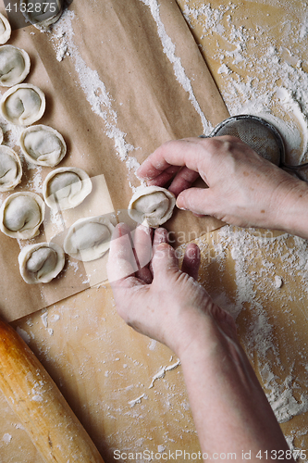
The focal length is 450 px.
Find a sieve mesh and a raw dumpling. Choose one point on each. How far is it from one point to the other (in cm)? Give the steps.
Sieve mesh: pixel (254, 135), depth: about 40.0 cm
Raw dumpling: pixel (89, 238), depth: about 38.9 cm
Difference across the image: about 17.4 cm
Depth difference = 40.0 - 38.9 = 1.1 cm
Distance = sqrt(difference across the image^2 + depth difference^2) = sqrt(17.4^2 + 1.1^2) = 17.4 cm
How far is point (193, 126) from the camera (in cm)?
40.4
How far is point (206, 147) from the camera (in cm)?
35.1
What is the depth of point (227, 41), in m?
0.41
